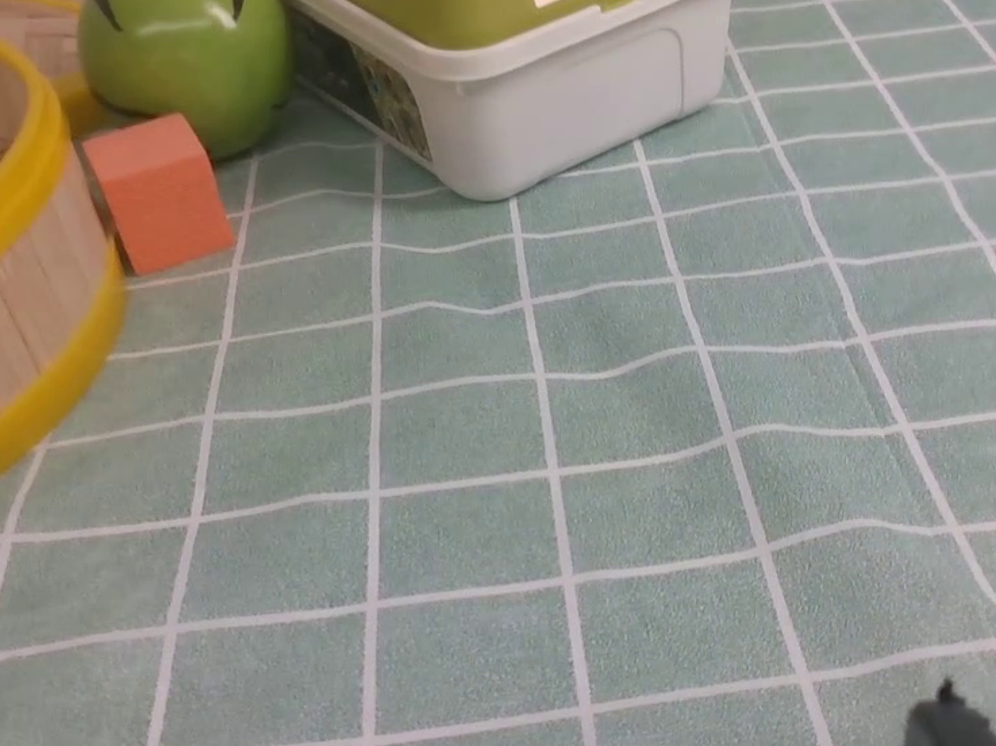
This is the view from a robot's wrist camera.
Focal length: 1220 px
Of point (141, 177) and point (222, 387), point (222, 387) is lower.
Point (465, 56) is 0.056 meters above the table.
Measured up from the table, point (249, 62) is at 0.041 meters.
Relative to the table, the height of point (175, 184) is 0.029 meters.
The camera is 0.215 meters above the table.
